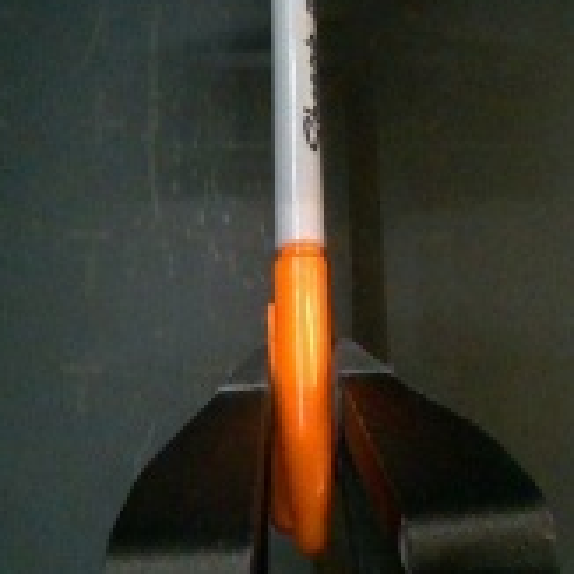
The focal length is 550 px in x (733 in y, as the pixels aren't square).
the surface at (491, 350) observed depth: 17.1 centimetres
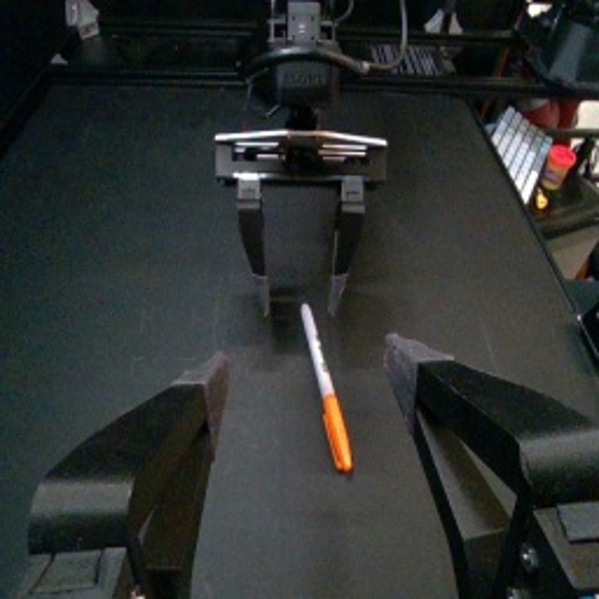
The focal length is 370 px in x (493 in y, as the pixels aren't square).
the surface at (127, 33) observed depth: 81.2 centimetres
